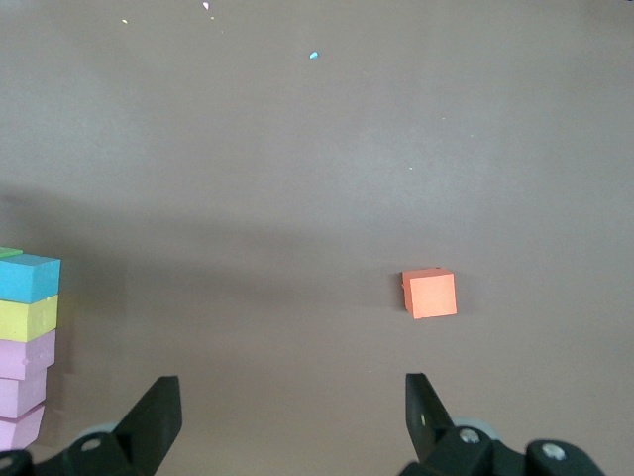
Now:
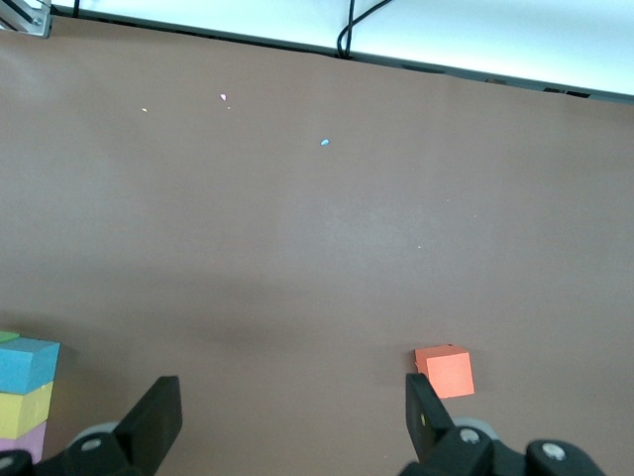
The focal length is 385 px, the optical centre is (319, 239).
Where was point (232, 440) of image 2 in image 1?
[224, 352]
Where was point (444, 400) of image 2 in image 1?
[429, 321]
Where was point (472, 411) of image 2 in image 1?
[453, 332]
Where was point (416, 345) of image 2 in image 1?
[403, 267]
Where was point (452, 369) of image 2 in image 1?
[435, 289]
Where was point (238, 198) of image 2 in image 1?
[224, 117]
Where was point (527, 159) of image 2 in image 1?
[533, 72]
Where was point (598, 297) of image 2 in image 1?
[597, 223]
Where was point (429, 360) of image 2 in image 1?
[412, 280]
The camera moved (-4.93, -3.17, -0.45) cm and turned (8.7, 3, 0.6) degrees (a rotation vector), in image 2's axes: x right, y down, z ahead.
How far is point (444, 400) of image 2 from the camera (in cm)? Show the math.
Same point in image 1: (429, 321)
Lens distortion: small
With the camera's turn undone = (429, 321) rotated by (-8.7, -3, -0.6) degrees = (413, 382)
Disparity in x = 413 − 444 = -31 px
Pixels from centre = 413 − 319 = 94 px
Depth = (focal length × move right − pixels from centre × move ahead) ÷ disparity = (385 × (-4.93) − 94 × (-0.45)) ÷ (-31) = (-1898.05 − (-42.3)) ÷ (-31) = -1855.75 ÷ (-31) = 59.9 cm
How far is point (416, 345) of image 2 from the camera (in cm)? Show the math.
Same point in image 1: (403, 267)
Lens distortion: small
With the camera's turn undone = (403, 267) rotated by (-8.7, -3, -0.6) degrees = (384, 326)
Disparity in x = 384 − 416 = -32 px
Pixels from centre = 384 − 319 = 65 px
Depth = (focal length × move right − pixels from centre × move ahead) ÷ disparity = (385 × (-4.93) − 65 × (-0.45)) ÷ (-32) = (-1898.05 − (-29.25)) ÷ (-32) = -1868.8 ÷ (-32) = 58.4 cm
